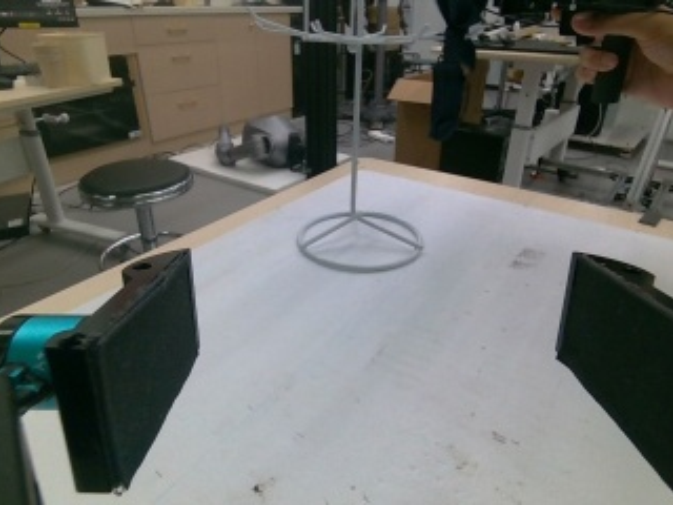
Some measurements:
Along the viewing direction, how far away is the stool @ [137, 184]? No need to be exact.
4 feet
If I drew a straight line from the stand @ [360, 243] to the stool @ [137, 184], how long would it be? No need to be exact.
3 feet
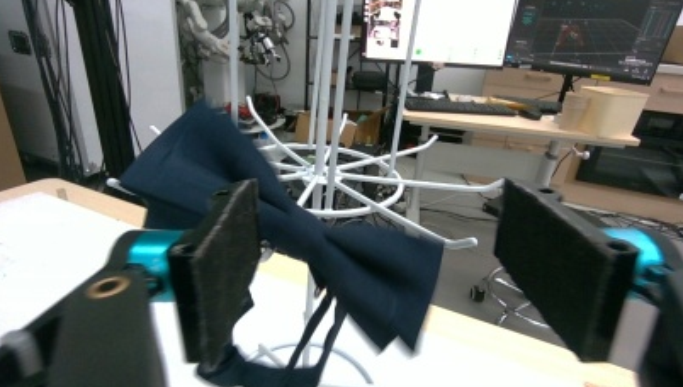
Along the viewing direction, how far away is the surface at [542, 29]? No need to be exact.
5 feet
If I drew a straight line from the surface at [454, 75] to the surface at [245, 316], how long would it be? No need to be exact.
8 feet
